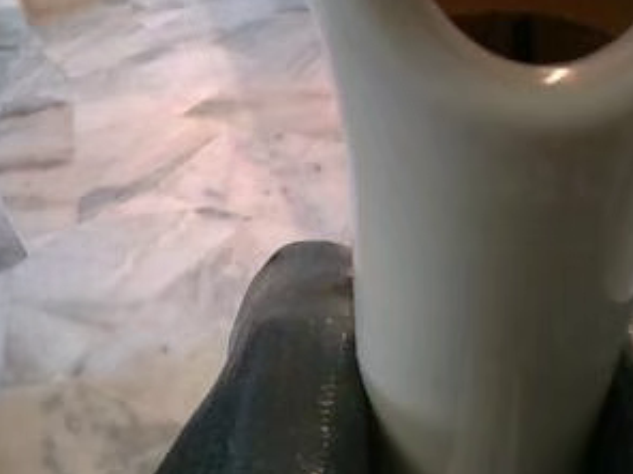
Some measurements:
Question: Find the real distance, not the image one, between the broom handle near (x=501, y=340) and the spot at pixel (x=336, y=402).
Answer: 15 mm.

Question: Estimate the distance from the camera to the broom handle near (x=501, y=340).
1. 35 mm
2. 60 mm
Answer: 2. 60 mm

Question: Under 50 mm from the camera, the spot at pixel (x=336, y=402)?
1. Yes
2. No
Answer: 2. No

